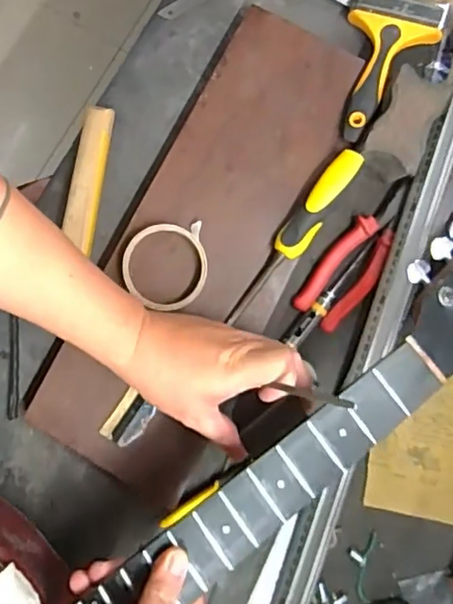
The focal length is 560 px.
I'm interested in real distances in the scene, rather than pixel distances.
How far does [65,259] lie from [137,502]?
10.99 inches

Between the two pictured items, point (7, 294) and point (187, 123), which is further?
point (187, 123)

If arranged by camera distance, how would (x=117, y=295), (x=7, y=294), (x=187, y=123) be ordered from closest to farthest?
1. (x=7, y=294)
2. (x=117, y=295)
3. (x=187, y=123)

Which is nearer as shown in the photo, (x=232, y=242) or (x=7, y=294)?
(x=7, y=294)

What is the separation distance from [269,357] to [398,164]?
0.249 m

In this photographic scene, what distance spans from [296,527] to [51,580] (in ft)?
0.790

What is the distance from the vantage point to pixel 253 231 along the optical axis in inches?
23.99

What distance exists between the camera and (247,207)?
605mm

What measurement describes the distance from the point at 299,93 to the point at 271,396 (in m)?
0.316

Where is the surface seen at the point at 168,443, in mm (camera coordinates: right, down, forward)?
(-62, 129, 606)

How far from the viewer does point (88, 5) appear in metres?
1.345

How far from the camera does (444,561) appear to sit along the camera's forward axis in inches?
26.34

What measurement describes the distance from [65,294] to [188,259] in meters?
0.183

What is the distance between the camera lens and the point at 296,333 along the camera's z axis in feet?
2.053

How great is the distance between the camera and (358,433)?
0.498 metres

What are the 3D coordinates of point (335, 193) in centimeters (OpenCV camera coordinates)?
(10.7, -11.4, 57.2)

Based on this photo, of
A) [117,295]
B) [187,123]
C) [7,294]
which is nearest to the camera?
[7,294]

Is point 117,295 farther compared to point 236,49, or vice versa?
point 236,49

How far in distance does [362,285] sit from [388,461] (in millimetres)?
177

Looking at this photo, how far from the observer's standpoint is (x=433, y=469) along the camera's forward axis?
2.161 ft

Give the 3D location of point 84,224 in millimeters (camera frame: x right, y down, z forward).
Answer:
(-155, -86, 597)

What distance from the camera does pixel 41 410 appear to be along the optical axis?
60.2 centimetres

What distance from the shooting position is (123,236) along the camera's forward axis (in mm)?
590
